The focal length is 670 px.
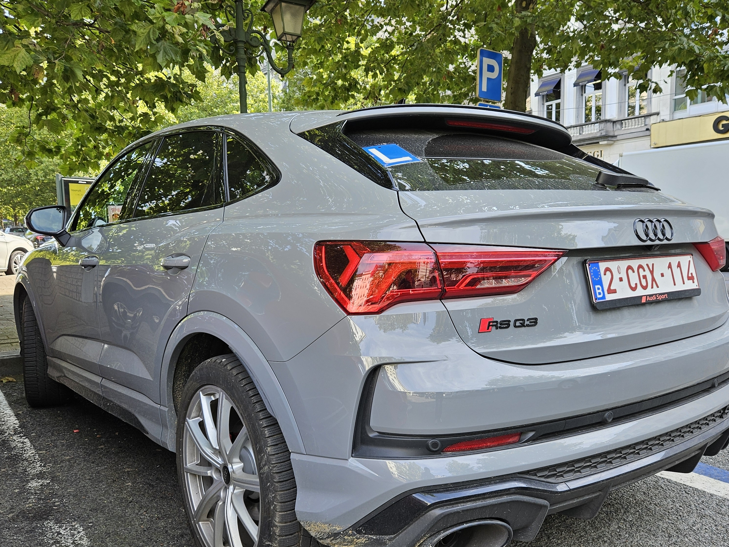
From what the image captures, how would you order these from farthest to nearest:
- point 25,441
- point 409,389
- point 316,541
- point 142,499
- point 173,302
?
point 25,441 > point 142,499 > point 173,302 > point 316,541 > point 409,389

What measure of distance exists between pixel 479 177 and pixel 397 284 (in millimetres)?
537

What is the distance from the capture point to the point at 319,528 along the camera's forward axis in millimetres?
1829

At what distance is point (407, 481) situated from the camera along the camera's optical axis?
1.66 metres

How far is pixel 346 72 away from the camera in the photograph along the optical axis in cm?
1176

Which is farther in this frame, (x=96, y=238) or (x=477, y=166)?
(x=96, y=238)

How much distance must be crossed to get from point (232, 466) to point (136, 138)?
8.16 meters

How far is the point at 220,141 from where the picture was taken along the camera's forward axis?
274 centimetres

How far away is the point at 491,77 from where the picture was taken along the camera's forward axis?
7436 mm

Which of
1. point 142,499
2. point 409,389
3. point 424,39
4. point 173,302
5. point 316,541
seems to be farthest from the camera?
point 424,39

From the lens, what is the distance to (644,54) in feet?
28.9

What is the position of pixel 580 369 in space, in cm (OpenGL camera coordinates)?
(60, -27, -183)

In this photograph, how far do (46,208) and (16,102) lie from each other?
4192mm

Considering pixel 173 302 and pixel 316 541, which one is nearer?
pixel 316 541

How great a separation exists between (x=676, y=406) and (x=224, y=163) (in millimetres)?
1853

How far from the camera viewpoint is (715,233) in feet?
8.05

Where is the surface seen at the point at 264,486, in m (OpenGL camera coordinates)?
(-0.30, -0.63, -1.95)

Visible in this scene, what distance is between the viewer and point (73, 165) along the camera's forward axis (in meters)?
9.48

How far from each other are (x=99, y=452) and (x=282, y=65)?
7674 mm

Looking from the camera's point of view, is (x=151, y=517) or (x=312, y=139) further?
(x=151, y=517)

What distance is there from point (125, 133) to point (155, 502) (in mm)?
7018

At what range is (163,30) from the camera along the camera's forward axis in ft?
18.2

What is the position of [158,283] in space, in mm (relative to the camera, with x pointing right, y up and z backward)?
(-802, -39, -2629)
